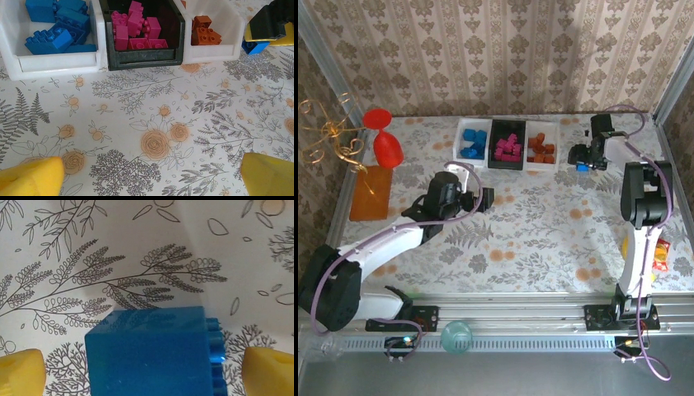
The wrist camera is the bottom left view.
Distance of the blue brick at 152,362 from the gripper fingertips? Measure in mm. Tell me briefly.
Looks like 12 mm.
